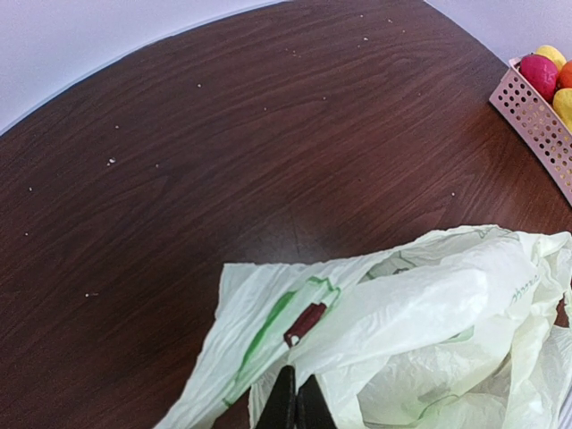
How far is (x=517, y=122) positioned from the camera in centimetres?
37.8

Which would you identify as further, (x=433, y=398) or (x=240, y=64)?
(x=240, y=64)

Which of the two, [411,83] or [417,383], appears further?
[411,83]

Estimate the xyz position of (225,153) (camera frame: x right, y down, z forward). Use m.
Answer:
(-0.069, -0.071, 0.295)

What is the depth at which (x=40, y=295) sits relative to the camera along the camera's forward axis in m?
0.21

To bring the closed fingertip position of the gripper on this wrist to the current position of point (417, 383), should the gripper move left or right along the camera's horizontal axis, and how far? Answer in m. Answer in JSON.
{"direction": "right", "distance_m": 0.089}

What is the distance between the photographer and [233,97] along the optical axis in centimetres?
32.6

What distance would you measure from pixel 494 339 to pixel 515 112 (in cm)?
38.0

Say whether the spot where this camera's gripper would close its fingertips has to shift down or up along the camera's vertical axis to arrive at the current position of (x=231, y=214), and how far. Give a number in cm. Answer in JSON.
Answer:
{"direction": "up", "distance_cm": 6.2}

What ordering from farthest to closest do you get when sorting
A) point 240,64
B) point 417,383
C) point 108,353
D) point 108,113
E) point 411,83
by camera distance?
point 411,83, point 240,64, point 108,113, point 108,353, point 417,383

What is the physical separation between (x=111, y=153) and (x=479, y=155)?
0.46 metres

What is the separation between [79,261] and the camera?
23.2 cm

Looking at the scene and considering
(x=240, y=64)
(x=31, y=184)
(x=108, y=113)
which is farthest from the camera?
(x=240, y=64)

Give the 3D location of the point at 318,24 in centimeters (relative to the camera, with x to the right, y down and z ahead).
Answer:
(4.1, -32.3, 41.5)

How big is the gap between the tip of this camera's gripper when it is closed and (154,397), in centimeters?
18.1

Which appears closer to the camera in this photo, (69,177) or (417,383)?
(417,383)

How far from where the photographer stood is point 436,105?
37.5 cm

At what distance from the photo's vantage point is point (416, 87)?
15.11 inches

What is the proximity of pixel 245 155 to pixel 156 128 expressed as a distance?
0.11 meters

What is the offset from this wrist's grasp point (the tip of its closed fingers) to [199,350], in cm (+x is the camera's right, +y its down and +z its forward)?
(-7.8, 5.1, 12.9)

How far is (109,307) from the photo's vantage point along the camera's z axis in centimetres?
22.2

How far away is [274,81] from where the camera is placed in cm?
34.5

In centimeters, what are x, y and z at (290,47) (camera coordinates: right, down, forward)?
(-0.4, -24.9, 37.8)

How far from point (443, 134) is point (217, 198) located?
0.30m

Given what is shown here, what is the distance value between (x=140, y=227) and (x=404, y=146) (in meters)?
0.30

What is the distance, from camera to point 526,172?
357 millimetres

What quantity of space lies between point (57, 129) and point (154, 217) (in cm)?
19.9
